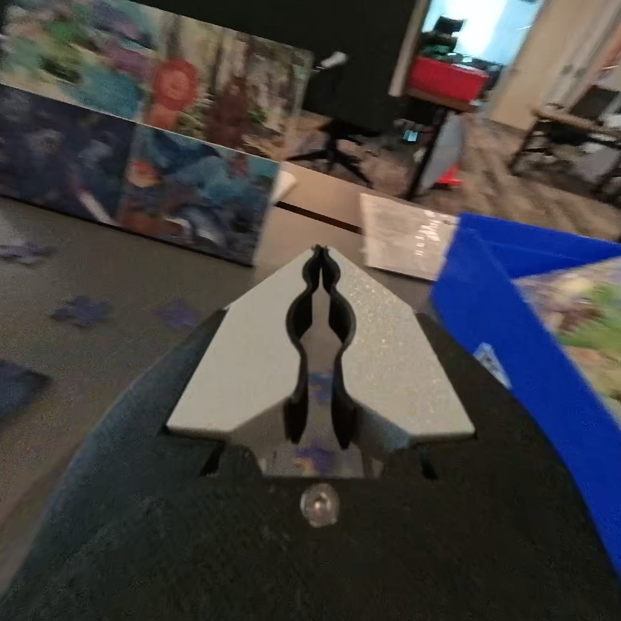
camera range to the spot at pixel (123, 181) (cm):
33.7
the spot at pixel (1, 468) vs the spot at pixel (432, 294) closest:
spot at pixel (1, 468)
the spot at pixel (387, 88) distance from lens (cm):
31.9
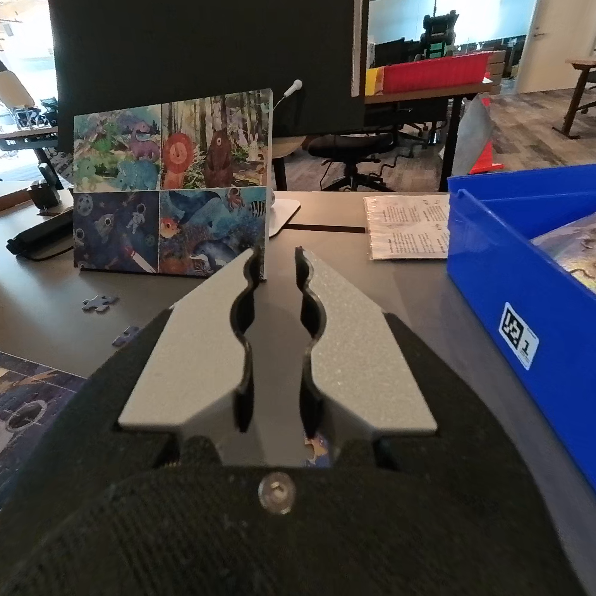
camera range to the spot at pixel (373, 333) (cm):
8.9
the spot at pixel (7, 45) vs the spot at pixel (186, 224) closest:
spot at pixel (186, 224)
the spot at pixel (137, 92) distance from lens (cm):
39.4
